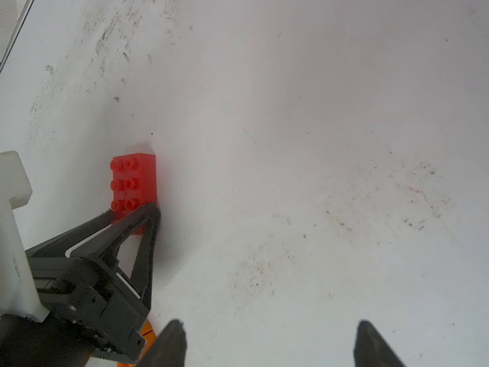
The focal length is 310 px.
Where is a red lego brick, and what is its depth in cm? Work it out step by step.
Location: (134, 170)
Opposite edges: (111, 187), (156, 185)
Size in pixels = √((156 − 111)² + (187 − 185)²) = 45 px
True size ≈ 4.1 cm
Distance from the camera = focal length × true size / size in pixels = 310 × 4.1 / 45 = 28.2 cm
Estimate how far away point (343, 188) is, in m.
0.198
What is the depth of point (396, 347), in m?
0.179
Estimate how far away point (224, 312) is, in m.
0.235
